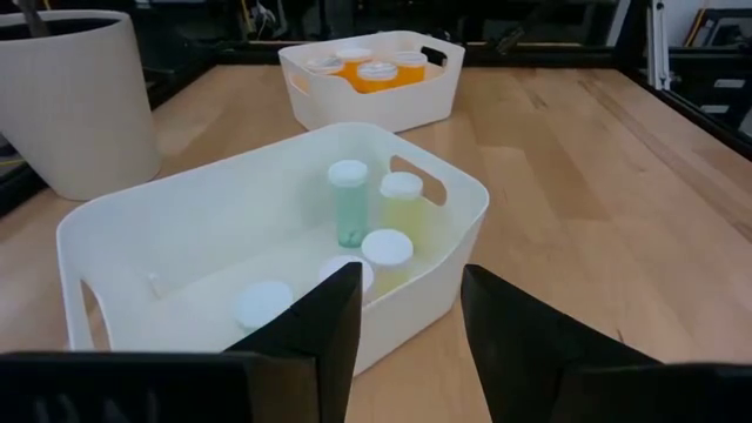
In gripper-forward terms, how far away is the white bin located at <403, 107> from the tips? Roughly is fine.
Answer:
Roughly 36 cm
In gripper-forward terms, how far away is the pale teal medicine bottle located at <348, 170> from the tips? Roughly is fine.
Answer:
Roughly 16 cm
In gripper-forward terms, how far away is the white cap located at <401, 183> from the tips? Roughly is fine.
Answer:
Roughly 15 cm
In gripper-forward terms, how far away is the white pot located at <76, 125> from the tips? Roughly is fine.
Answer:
Roughly 22 cm
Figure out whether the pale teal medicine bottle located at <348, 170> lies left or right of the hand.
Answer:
Left
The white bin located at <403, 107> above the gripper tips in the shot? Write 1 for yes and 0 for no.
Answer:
1
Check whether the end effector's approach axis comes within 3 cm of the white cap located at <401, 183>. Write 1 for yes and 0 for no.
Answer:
1
